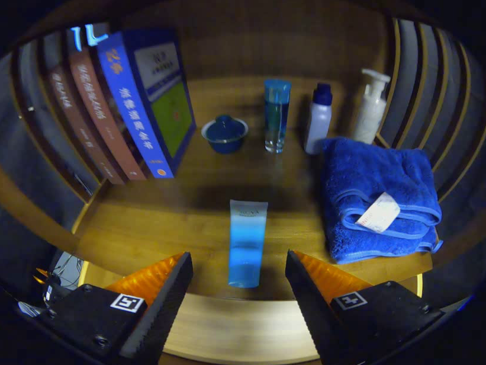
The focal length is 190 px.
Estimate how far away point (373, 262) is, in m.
0.18
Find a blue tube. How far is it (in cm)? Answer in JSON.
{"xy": [246, 243], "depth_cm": 21.7}
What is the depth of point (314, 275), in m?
0.10
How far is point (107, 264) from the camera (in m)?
0.20
